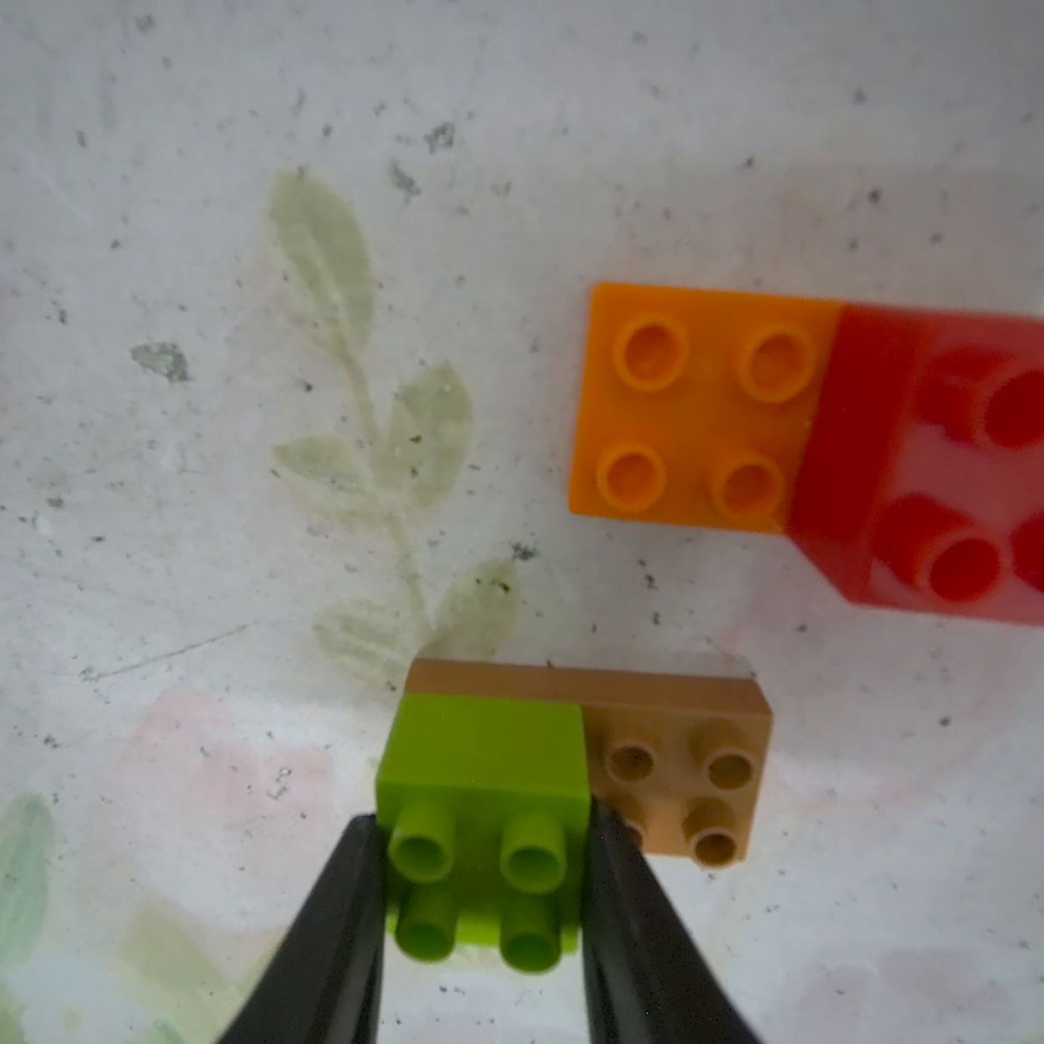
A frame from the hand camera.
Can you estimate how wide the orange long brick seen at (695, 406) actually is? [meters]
Roughly 0.031 m.

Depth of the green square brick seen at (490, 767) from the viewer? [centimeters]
Roughly 8.8 cm.

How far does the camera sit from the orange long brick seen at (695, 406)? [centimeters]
Roughly 8.1 cm.

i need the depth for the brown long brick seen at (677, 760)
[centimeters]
Roughly 10.2 cm.

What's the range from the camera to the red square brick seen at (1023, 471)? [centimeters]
Roughly 6.2 cm.

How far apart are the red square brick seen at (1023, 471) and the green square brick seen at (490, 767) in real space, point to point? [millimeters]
Roughly 73 mm.

